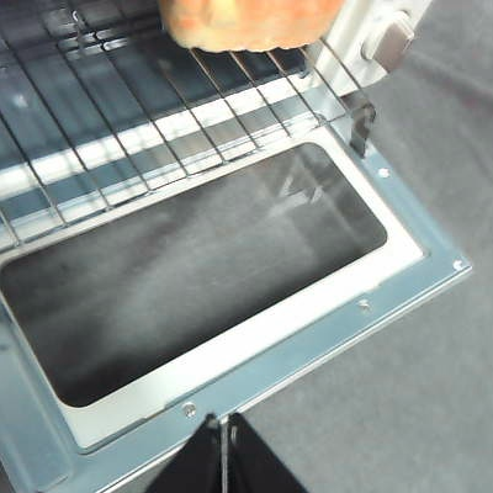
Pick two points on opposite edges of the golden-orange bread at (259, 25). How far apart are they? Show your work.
Physical size ≈ 9.7 cm
Opposite edges: (165, 25), (329, 25)
Size in the image = 329 − 165 = 164 px
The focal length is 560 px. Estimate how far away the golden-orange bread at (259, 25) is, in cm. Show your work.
Distance from the camera = focal length × physical size / size in the image = 560 × 9.7 / 164 = 33.1 cm
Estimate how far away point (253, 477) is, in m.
0.09
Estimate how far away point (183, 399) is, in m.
0.28
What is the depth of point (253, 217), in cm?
38.3
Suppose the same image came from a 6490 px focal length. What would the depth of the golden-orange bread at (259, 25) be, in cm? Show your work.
Distance from the camera = focal length × physical size / size in the image = 6490 × 9.7 / 164 = 383.9 cm
